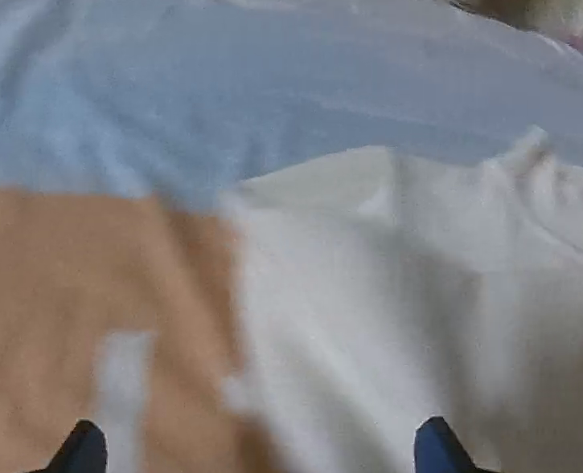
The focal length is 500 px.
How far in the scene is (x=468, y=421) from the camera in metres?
0.163

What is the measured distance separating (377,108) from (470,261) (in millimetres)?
111

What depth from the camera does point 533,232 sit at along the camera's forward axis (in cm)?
22.7

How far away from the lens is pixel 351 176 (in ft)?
0.706

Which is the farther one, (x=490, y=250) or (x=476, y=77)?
(x=476, y=77)

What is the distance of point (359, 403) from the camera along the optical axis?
15.6 cm

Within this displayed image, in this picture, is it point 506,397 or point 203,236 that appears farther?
point 203,236

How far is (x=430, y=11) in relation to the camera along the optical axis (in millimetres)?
363

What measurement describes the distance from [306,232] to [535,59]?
0.292 meters

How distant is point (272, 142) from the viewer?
0.800 ft

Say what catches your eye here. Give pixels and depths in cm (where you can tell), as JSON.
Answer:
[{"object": "light blue band", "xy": [177, 84]}, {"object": "small white sweater", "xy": [539, 325], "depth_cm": 19.5}]

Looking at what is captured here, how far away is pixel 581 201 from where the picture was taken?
25.0 cm

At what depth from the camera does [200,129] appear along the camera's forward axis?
242 millimetres

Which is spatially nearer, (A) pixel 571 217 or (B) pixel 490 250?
(B) pixel 490 250

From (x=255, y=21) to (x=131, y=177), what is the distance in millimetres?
157

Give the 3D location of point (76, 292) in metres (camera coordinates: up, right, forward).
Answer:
(-0.021, -0.083, 0.179)

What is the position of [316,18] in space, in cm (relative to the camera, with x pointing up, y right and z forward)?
(15.3, 1.9, 32.3)

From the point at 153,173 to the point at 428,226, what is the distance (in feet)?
0.412
